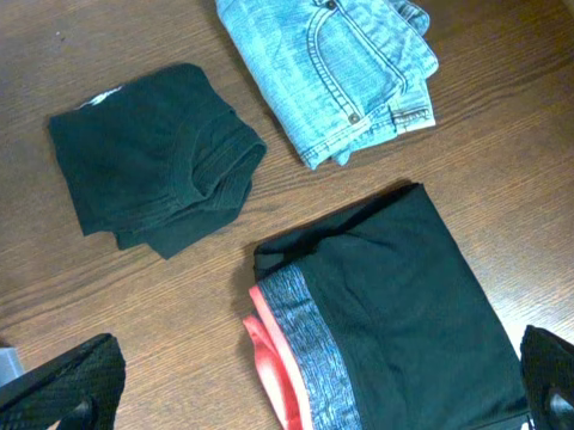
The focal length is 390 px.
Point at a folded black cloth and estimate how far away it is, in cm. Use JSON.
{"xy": [154, 155], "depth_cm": 33.6}
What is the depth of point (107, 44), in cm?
38.9
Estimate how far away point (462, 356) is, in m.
0.329
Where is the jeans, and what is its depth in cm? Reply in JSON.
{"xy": [334, 72], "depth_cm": 34.8}
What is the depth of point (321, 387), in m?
0.292
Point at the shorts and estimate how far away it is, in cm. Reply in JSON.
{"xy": [392, 312], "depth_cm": 33.2}
